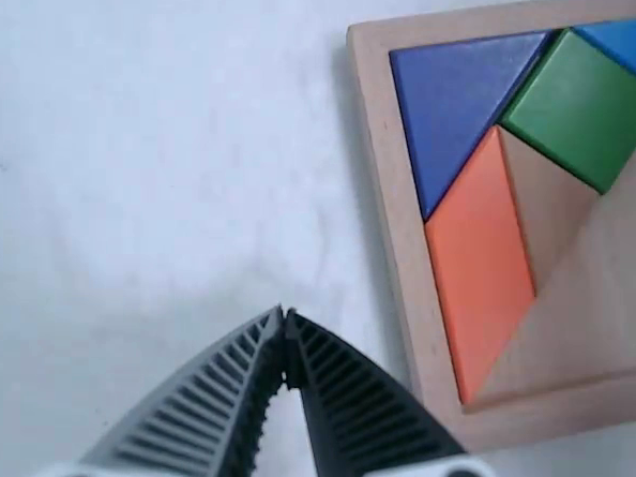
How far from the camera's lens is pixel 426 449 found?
0.274 feet

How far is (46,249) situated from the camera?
0.439 feet

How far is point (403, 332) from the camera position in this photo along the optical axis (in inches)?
5.23

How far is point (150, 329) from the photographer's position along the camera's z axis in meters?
0.133

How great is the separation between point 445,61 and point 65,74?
10.9 centimetres

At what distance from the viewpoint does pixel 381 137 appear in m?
0.134

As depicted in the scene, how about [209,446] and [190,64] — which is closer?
[209,446]

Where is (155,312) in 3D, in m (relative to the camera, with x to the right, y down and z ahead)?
(-0.045, 0.020, 0.134)

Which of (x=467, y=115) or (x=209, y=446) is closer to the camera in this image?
(x=209, y=446)

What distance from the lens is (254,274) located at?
5.36 inches

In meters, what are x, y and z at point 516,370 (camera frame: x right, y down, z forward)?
(0.055, 0.036, 0.134)

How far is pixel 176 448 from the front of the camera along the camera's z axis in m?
0.083

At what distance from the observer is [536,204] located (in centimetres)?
13.8

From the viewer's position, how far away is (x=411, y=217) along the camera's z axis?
133mm

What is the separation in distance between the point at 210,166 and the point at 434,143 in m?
0.064

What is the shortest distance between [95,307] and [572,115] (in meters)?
0.144

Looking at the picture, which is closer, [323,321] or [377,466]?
[377,466]

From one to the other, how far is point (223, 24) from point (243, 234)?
0.207ft

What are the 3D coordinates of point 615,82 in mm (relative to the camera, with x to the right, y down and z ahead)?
(86, -45, 141)

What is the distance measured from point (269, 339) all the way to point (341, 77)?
0.079m

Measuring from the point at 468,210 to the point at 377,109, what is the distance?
0.038 meters
